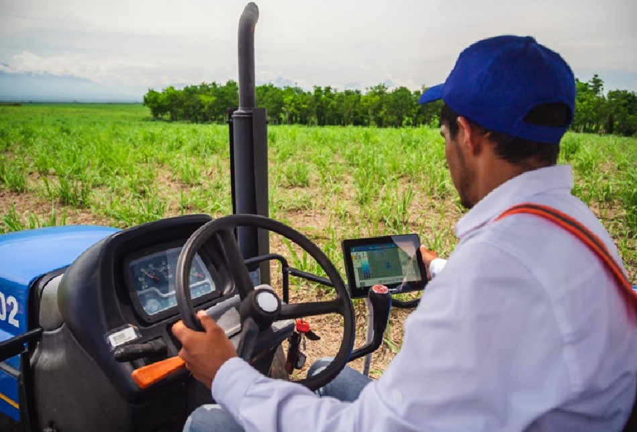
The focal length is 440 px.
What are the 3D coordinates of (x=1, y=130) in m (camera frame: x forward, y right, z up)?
(12.76, -9.12, 2.46)

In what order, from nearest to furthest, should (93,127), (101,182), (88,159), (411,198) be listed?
(411,198) → (101,182) → (88,159) → (93,127)

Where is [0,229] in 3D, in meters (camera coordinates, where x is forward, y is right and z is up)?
(4.47, -3.21, -0.14)

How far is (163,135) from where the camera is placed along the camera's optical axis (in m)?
12.7

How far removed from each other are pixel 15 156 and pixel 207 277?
981 centimetres

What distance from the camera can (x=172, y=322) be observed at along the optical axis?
1.37 meters

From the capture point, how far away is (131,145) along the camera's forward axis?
1006 cm

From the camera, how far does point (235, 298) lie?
4.71 feet

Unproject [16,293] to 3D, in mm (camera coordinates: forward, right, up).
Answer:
(1488, -1015, -260)

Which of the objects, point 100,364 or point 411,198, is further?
point 411,198

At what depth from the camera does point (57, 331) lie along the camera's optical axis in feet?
4.33

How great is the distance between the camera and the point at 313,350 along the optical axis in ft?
9.07

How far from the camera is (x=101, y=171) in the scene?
7.09 metres

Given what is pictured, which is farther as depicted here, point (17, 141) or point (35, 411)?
point (17, 141)

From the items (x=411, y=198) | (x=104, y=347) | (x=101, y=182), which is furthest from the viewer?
(x=101, y=182)

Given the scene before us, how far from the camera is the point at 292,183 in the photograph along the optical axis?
6.61 m

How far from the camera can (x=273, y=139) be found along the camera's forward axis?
1109 cm

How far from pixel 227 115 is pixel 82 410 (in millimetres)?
1404

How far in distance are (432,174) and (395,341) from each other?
3919 millimetres

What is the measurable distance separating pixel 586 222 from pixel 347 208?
4.49m

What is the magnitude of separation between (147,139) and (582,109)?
5827 cm

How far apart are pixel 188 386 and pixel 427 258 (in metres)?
0.95

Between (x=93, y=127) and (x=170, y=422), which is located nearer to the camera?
(x=170, y=422)
